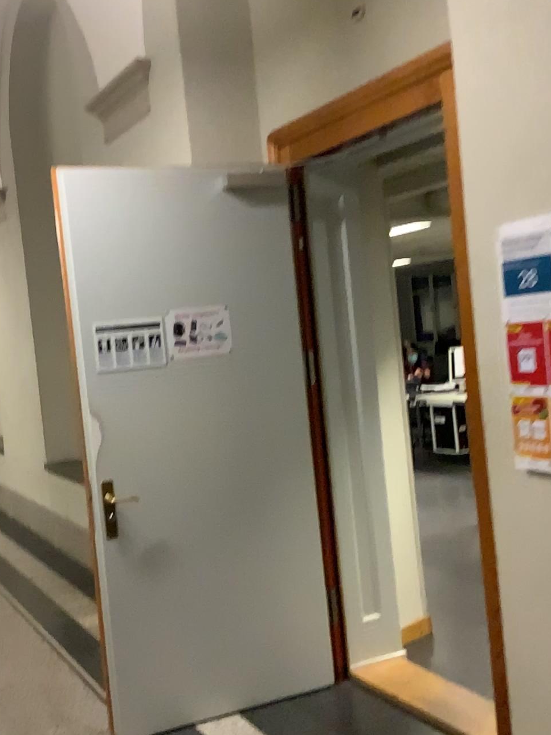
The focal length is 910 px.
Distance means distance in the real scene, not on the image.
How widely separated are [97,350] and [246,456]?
82cm

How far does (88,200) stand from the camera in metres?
3.60

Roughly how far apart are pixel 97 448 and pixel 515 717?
1.82m

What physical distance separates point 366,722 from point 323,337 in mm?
1613

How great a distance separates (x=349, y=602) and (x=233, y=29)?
2.77 metres

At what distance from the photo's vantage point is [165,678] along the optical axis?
3.77 meters

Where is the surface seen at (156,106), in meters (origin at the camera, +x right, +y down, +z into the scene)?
(-0.57, -1.25, 4.32)

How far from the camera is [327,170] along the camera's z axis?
13.8 feet

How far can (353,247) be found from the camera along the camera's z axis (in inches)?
174

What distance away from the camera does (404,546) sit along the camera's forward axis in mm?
4414

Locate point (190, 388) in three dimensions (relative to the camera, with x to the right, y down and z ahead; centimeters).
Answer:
(-36, 9, 381)

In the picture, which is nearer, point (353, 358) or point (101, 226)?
point (101, 226)

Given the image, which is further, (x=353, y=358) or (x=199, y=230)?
(x=353, y=358)

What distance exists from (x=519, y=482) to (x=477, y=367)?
35 centimetres

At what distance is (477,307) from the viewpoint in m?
2.64

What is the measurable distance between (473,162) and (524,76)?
276 millimetres

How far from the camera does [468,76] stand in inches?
101

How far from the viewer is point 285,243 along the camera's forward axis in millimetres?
4033

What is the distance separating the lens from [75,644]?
183 inches

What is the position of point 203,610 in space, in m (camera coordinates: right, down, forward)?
(-0.30, 1.03, 3.85)
